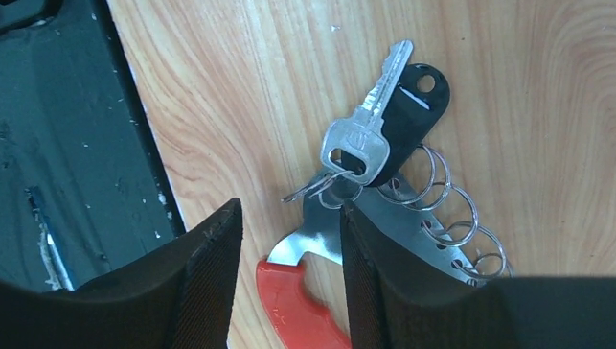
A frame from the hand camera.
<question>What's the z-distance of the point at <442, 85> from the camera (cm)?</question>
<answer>Looks like 14.2 cm.</answer>
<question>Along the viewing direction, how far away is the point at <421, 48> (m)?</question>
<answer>The depth is 0.141 m.</answer>
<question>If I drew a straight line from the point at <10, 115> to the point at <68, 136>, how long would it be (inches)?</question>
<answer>Close to 1.1 in.</answer>
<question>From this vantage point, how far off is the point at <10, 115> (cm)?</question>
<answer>Estimated at 17.7 cm.</answer>
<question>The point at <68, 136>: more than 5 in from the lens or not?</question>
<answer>yes</answer>
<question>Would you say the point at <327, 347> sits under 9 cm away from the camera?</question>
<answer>no</answer>
